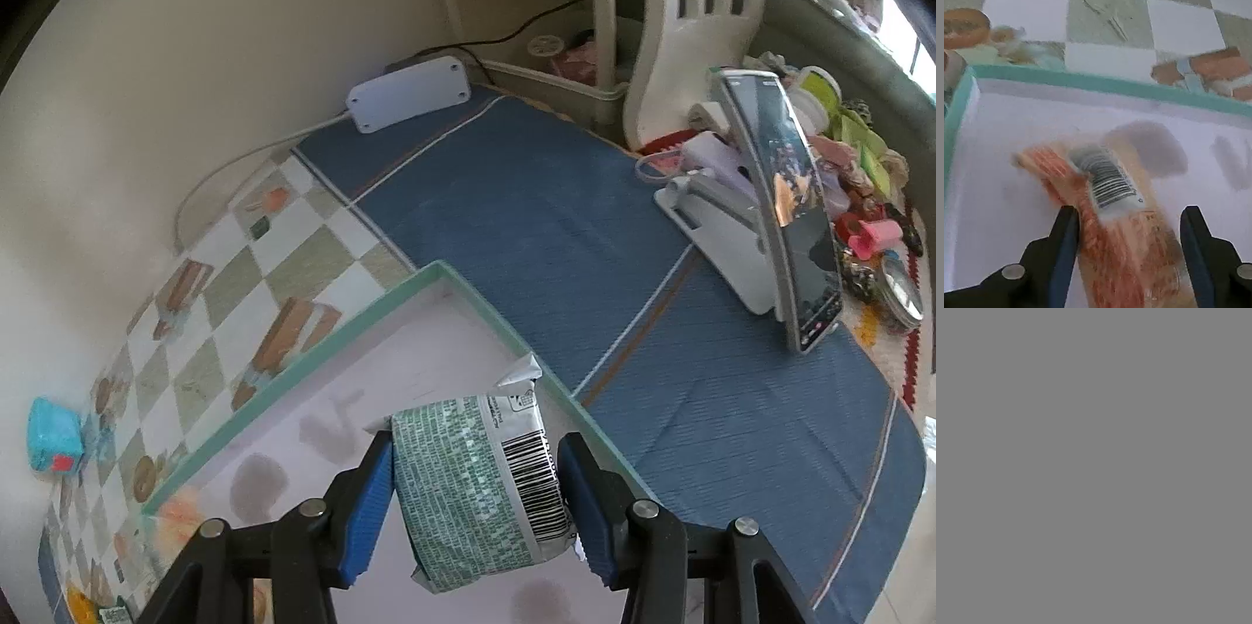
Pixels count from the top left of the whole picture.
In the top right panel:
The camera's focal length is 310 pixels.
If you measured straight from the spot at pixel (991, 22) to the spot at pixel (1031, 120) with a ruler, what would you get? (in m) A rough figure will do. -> 0.09 meters
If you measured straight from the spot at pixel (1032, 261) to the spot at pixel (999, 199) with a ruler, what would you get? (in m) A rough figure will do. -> 0.09 meters
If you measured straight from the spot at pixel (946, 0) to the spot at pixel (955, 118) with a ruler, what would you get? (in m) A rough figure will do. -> 0.12 meters
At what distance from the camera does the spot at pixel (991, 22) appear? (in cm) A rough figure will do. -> 20 centimeters
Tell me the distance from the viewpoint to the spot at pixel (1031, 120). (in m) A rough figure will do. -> 0.18 meters
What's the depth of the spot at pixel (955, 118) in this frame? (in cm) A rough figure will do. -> 15 centimeters
